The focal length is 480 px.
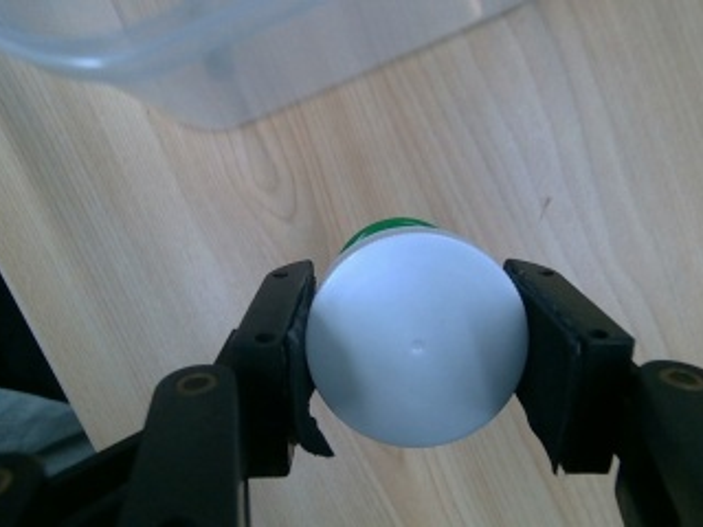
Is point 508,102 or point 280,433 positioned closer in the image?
point 280,433

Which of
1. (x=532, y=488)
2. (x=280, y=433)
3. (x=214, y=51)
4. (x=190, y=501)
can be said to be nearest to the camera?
(x=190, y=501)

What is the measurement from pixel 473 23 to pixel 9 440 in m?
0.356

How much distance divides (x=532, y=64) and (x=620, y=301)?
0.109m

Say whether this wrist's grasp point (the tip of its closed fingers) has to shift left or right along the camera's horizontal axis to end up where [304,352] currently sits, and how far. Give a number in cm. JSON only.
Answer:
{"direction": "left", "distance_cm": 2.1}

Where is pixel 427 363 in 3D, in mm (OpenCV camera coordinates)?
(13, 18, 84)

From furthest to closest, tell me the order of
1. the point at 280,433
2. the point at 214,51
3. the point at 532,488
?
the point at 532,488 > the point at 214,51 > the point at 280,433

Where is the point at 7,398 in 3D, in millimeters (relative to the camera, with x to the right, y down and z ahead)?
(-203, 80, 287)

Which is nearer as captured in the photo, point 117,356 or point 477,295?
point 477,295

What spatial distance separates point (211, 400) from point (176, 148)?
154 mm

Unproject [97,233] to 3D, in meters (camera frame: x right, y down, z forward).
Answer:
(-0.103, -0.012, 0.198)

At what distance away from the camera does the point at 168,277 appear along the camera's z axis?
20.0 centimetres

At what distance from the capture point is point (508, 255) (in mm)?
202

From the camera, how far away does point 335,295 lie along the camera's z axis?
3.32 inches

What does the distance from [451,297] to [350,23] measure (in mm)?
149

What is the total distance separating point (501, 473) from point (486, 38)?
0.618 ft

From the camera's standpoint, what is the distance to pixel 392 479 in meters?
0.211

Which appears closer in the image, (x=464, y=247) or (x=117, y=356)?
(x=464, y=247)

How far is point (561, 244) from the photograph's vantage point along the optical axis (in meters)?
0.202

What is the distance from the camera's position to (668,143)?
0.654 feet

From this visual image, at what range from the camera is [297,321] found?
8.3 cm

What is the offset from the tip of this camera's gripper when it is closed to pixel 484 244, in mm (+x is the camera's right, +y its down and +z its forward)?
(44, -14, 90)

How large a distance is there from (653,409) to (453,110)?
15.9cm

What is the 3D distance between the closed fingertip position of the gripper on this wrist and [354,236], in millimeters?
89

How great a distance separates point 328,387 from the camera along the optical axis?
0.280 feet

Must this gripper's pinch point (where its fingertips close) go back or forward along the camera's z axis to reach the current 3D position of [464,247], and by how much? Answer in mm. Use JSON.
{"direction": "back", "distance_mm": 29}

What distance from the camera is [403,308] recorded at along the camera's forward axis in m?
0.083
